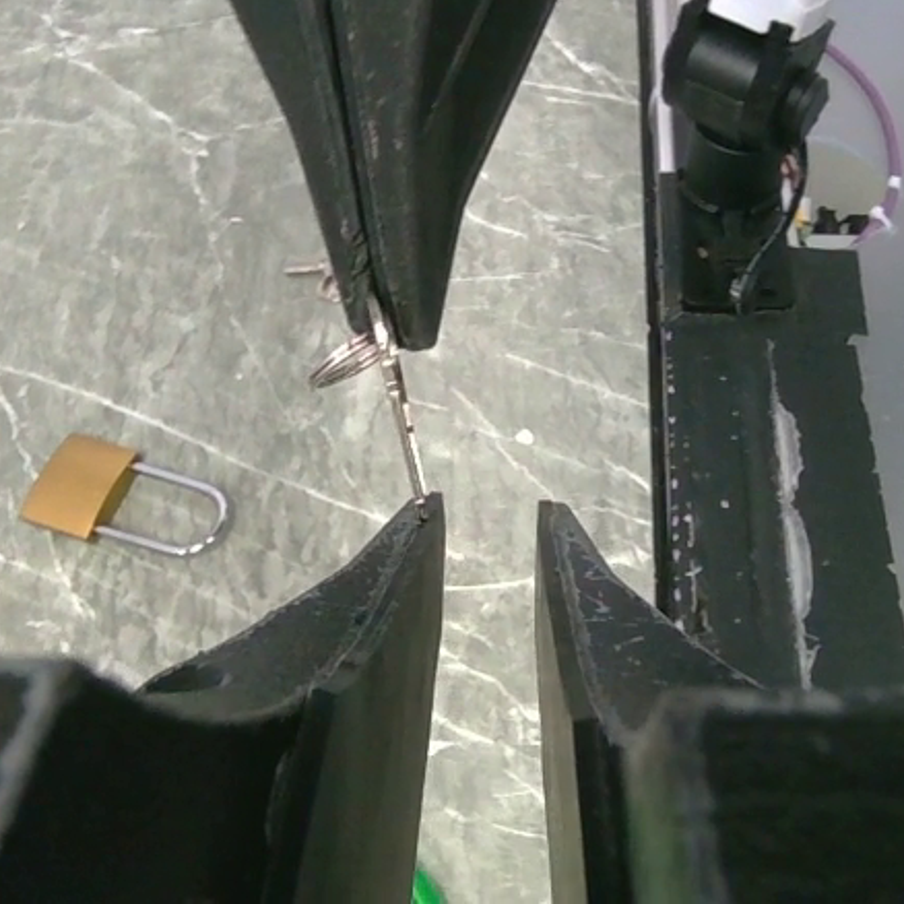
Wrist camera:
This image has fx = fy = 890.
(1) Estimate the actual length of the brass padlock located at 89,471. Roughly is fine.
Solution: 110 mm
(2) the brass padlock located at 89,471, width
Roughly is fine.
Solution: 47 mm
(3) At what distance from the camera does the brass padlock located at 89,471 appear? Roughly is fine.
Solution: 505 mm
